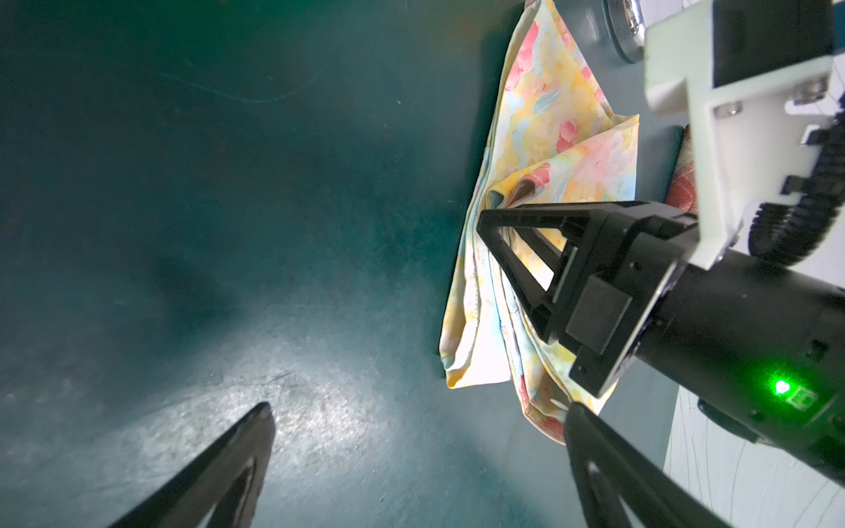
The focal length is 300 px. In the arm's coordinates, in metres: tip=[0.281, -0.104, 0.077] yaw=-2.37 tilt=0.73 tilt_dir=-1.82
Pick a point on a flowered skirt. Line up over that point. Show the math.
Flowered skirt: at (548, 137)
Spot straight below the gripper: (338, 350)
Offset right in the image ≈ 0.157 m
Offset up in the image ≈ 0.117 m
Image right, in the arm's axes = (cos(yaw), sin(yaw)) = (cos(-2.37), sin(-2.37)) = (-0.717, -0.697)
Image up, in the arm's axes = (-sin(yaw), cos(yaw)) = (0.697, -0.717)
Move = offset right · image right + offset up · image up = 0.157 · (-0.717, -0.697) + 0.117 · (0.697, -0.717) = (-0.031, -0.193) m
Goal = tip + move = (0.281, -0.104) + (-0.031, -0.193) = (0.250, -0.297) m
Distance to move = √((-0.031)² + (-0.193)²) = 0.195 m
Already lined up (within 0.02 m)? 0.195 ≥ 0.02, so no
